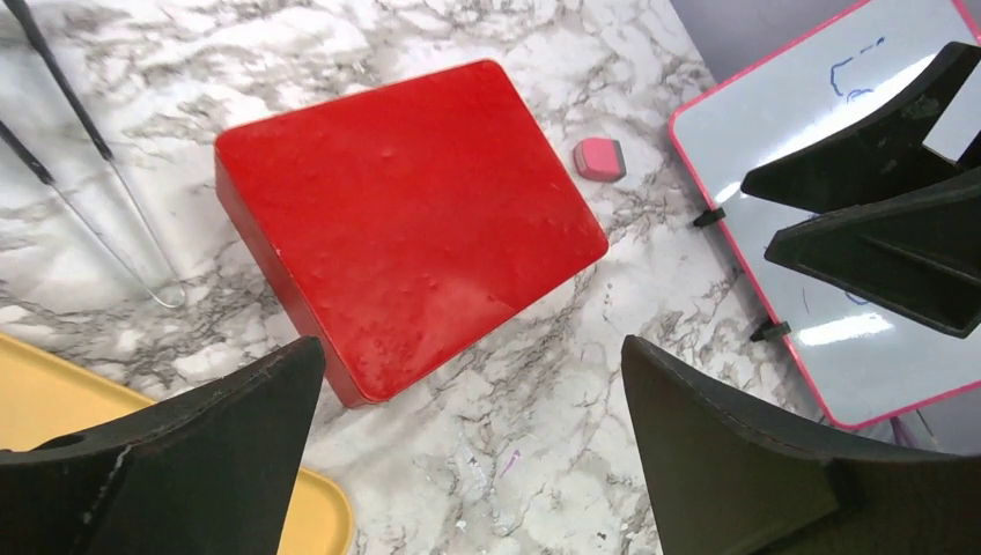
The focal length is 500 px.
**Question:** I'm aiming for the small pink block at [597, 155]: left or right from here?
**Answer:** Right.

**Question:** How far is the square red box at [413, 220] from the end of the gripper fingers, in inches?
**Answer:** About 8.7 in.

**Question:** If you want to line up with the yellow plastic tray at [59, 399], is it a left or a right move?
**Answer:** Left.

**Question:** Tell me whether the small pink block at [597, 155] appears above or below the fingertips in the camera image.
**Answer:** Above.

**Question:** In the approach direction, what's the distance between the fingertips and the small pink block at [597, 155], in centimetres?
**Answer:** About 36.2 cm.

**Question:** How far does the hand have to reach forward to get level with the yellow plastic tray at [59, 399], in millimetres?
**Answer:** About 54 mm.

